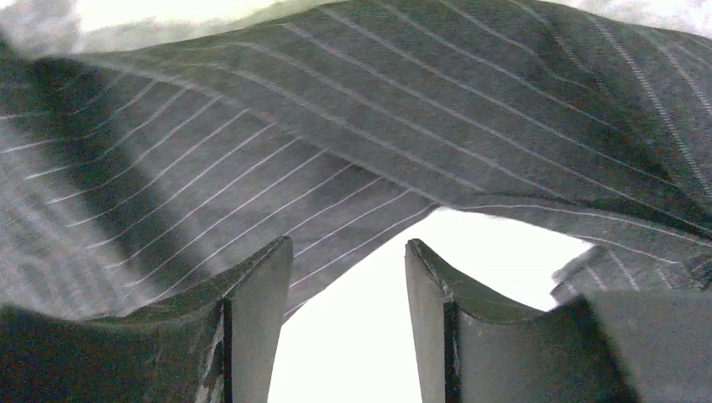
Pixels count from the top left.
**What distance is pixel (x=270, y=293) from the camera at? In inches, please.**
approximately 4.3 in

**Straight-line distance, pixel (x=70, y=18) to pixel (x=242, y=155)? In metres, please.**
approximately 0.102 m

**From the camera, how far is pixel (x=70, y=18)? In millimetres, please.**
approximately 168 mm

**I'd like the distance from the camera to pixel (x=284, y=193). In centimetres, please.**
approximately 17.6 cm

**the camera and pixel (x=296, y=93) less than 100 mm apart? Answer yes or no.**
no

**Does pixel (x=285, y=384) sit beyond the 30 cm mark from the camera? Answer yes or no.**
no

